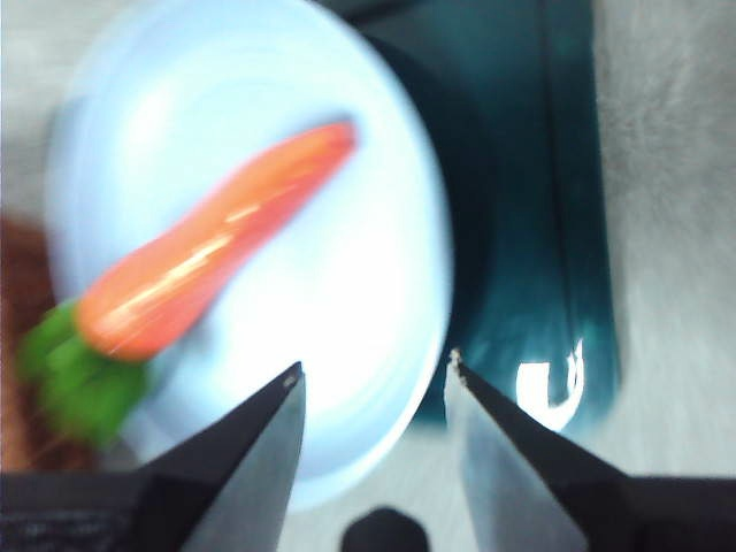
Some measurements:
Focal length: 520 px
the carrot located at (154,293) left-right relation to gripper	Left
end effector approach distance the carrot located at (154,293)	9.7 cm
